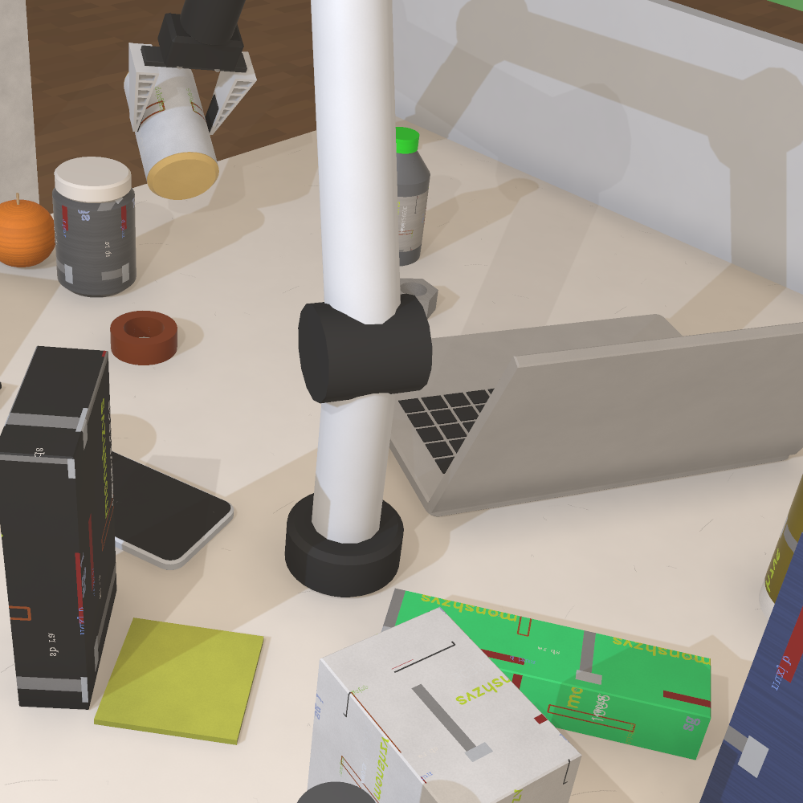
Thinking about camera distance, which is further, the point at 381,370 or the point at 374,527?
the point at 374,527

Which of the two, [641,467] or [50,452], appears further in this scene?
[641,467]

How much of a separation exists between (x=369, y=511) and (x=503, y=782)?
301 mm

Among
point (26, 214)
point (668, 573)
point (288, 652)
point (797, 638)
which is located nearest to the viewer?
point (797, 638)

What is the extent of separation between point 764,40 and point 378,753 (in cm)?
85.3

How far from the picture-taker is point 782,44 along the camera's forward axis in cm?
111.4

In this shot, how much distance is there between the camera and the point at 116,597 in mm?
762

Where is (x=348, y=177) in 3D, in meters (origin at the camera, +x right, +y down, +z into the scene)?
(-0.029, -0.122, 0.669)

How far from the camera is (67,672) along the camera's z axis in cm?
67.0

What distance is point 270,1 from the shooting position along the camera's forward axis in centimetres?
440.2

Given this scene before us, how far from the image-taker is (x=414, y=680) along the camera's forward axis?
0.519 m

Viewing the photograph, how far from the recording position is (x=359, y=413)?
0.717 meters

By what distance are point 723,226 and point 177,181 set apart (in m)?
0.533

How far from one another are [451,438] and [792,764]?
0.392 metres

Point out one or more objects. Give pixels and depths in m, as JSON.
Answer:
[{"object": "box", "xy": [587, 675], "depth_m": 0.699}]

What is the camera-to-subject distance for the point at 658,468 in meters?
0.898

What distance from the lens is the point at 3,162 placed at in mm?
1975

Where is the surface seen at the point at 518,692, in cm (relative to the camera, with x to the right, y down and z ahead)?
(4.9, 12.3, 52.0)
